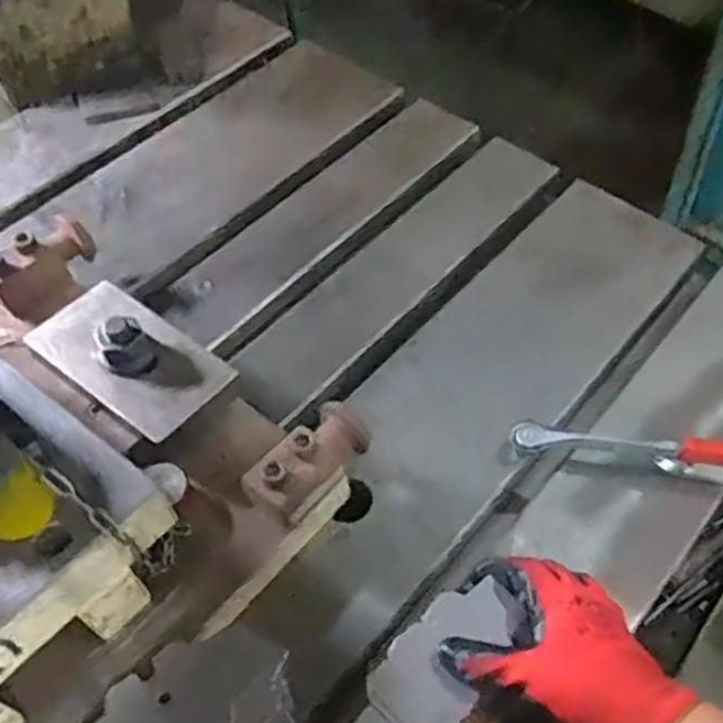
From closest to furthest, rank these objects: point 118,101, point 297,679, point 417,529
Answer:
1. point 297,679
2. point 417,529
3. point 118,101

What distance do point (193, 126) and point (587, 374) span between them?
53.4 centimetres

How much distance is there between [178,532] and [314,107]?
1.873 ft

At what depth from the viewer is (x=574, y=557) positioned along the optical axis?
0.576m

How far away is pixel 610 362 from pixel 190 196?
46.6cm

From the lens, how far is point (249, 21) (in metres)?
1.107

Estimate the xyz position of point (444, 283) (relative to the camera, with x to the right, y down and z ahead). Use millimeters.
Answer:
(83, -75, 772)

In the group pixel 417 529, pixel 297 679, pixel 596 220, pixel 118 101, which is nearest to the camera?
pixel 297 679

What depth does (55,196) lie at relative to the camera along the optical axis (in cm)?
85.5

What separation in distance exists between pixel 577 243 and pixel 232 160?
38.8cm

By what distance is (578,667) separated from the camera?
42.7cm

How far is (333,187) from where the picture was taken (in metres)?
0.848

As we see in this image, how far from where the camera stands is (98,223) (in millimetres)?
829

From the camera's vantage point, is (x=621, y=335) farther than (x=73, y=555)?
Yes

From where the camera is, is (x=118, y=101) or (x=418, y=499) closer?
(x=418, y=499)

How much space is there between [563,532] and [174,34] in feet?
2.482

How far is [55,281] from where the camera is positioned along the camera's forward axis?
0.713m

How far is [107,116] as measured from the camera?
94.1 cm

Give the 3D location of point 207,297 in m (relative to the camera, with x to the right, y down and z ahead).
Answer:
(-0.140, -0.057, 0.753)

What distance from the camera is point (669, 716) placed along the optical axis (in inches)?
15.77

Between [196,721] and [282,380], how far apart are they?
30.0 centimetres

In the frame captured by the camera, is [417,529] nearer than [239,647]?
No

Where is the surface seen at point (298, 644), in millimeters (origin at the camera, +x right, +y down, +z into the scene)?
(-43, 195, 528)
